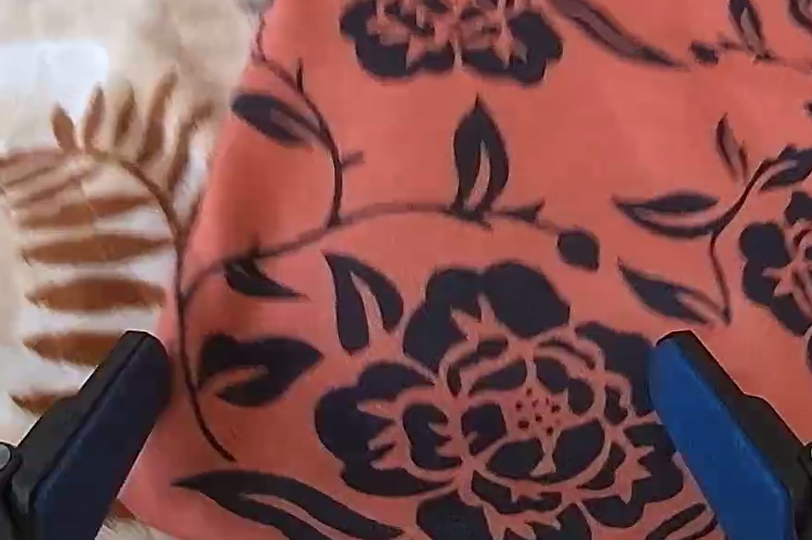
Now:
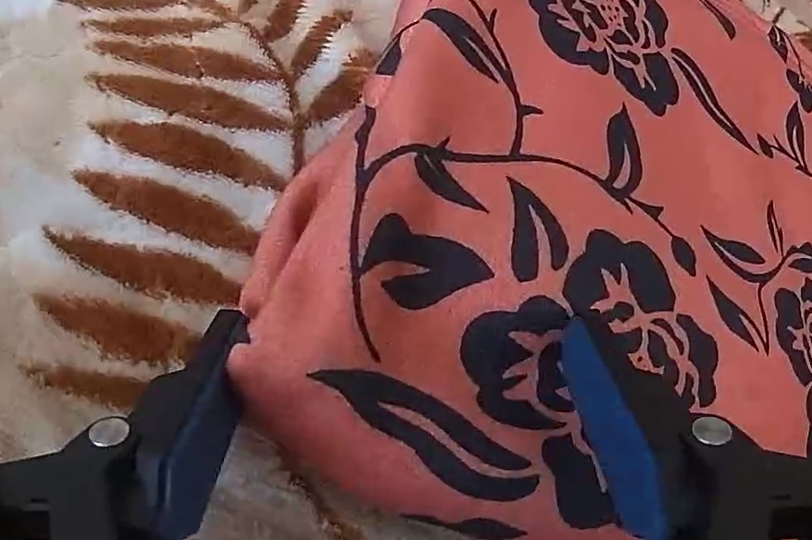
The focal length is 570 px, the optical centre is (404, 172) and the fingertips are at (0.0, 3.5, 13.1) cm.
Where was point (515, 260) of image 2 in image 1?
[343, 336]
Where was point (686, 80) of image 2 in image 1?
[572, 25]
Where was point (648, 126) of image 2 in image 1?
[517, 107]
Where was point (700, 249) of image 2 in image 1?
[607, 230]
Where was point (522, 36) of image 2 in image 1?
[336, 78]
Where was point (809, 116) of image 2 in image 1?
out of view
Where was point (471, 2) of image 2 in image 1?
[273, 68]
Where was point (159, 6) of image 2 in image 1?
[56, 168]
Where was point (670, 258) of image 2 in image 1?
[556, 262]
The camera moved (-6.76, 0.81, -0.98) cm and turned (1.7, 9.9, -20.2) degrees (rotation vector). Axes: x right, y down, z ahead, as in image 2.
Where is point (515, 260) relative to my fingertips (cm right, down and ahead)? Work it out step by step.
Match in image 1: (343, 336)
Lens distortion: small
With the camera's turn undone = (343, 336) rotated by (-1.7, -9.9, 20.2) degrees = (182, 311)
Shift in x = 182 - 515 = -333 px
Pixels from centre = 182 - 404 = -222 px
Depth = (focal length × move right - pixels from centre × move ahead) / shift = (570 × (-6.76) - (-222) × (-0.98)) / (-333) = (-3853.2 - 217.56) / (-333) = -4070.76 / (-333) = 12.2 cm
Right of the camera = (x - centre x) × depth / focal length = (515 - 404) × 12.2 / 570 = 2.4 cm
Down from the camera = (y - centre y) × depth / focal length = (260 - 172) × 12.2 / 570 = 1.9 cm
Offset = (right, down, depth) - fingertips = (2.4, 1.9, 12.2) - (0.0, 3.5, 13.1) = (2.4, -1.6, -0.9) cm
Would closing now pinch that exact spot? maybe
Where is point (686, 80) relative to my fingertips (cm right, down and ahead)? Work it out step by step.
Match in image 1: (572, 25)
Lens distortion: too large to triangulate
Depth ≈ 18.6 cm
Right of the camera ≈ 10.2 cm
Down from the camera ≈ -3.3 cm
Offset = (right, down, depth) - fingertips = (10.2, -3.3, 18.6) - (0.0, 3.5, 13.1) = (10.2, -6.8, 5.5) cm
Would closing now pinch that exact spot? no
